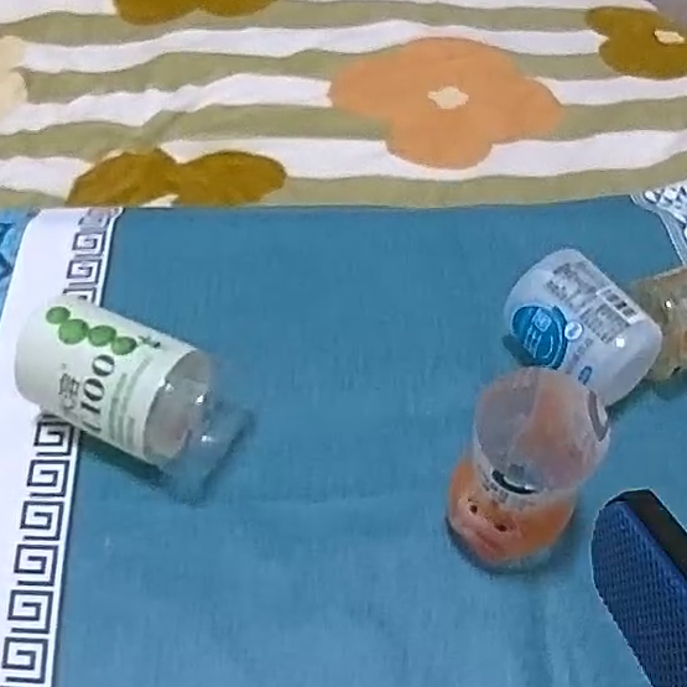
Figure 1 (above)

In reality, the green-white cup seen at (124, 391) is 2.4 inches wide.
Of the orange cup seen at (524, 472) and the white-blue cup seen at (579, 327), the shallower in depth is the orange cup.
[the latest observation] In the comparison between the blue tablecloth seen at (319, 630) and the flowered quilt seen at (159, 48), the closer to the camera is the blue tablecloth.
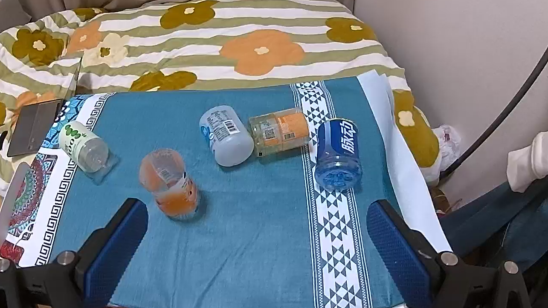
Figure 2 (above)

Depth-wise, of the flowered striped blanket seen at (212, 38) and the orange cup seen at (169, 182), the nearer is the orange cup.
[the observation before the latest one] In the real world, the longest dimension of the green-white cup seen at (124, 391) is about 4.9 inches.
